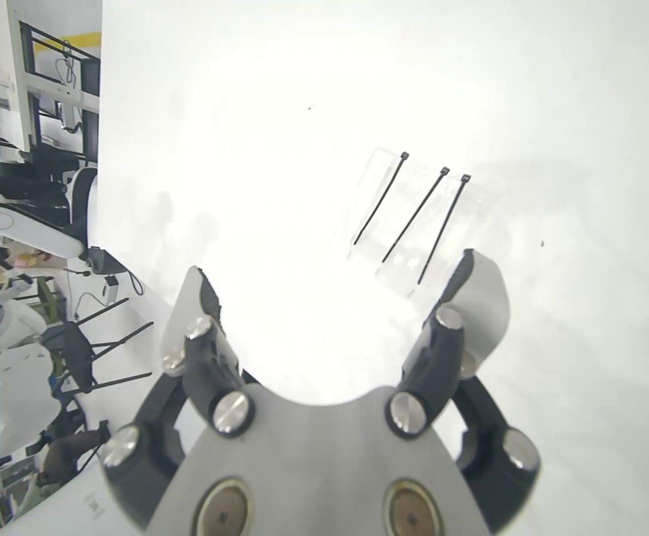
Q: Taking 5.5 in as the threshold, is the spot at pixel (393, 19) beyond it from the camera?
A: Yes.
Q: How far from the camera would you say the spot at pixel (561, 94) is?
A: It's 6.0 in away.
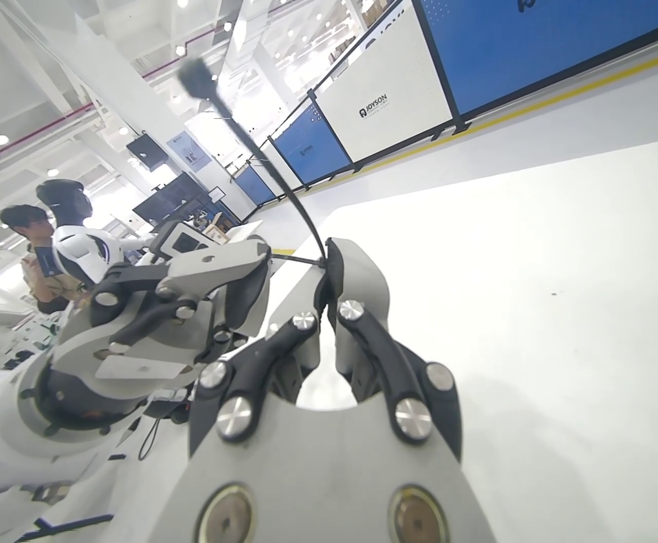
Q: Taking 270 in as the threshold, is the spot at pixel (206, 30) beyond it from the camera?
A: No.
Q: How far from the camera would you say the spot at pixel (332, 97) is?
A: It's 103.4 in away.
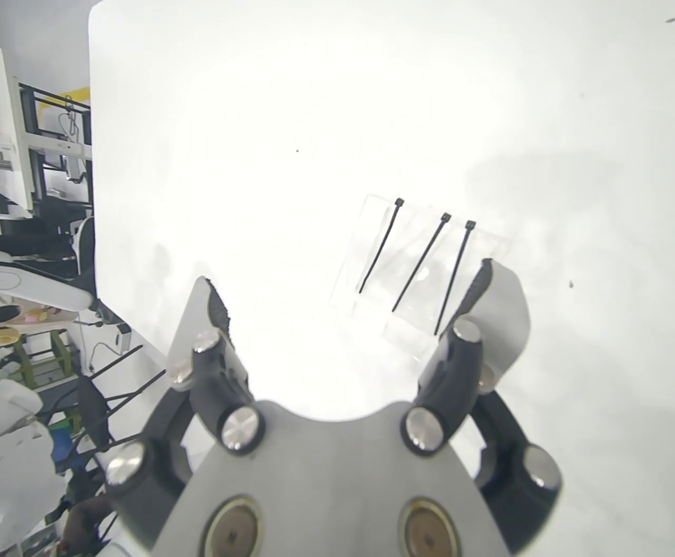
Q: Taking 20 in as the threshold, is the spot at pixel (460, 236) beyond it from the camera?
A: No.
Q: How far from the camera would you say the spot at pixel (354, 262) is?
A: It's 8.8 in away.
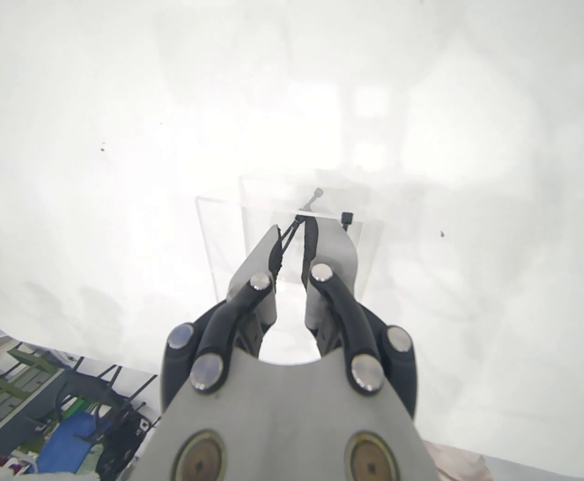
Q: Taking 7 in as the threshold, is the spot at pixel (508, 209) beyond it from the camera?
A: No.
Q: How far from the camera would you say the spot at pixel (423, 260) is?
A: It's 5.2 in away.
